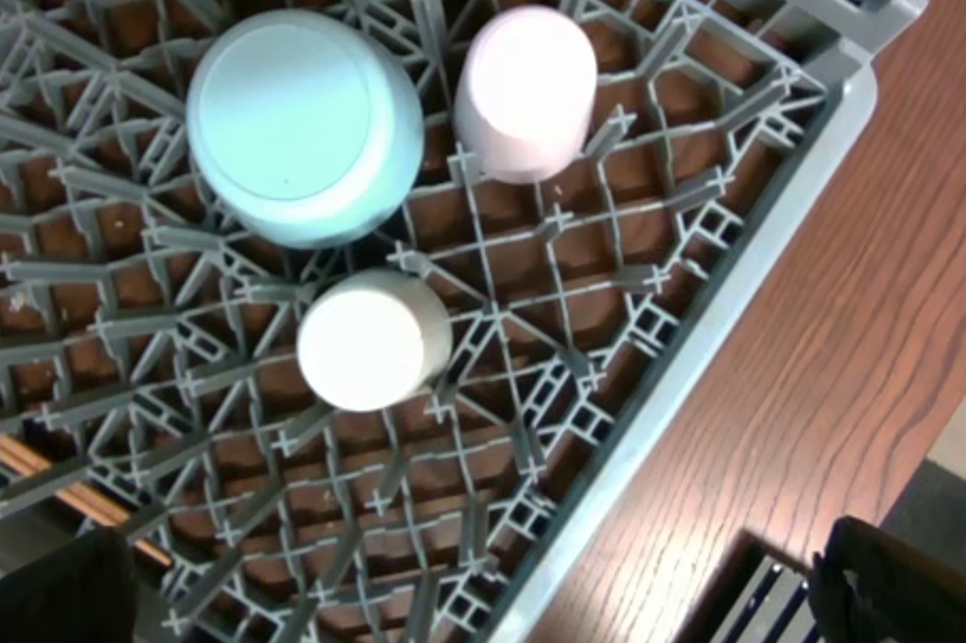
Operator: Which is closer to the manipulator's fingertips, the chopstick or the light-blue bowl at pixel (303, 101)?
Robot: light-blue bowl
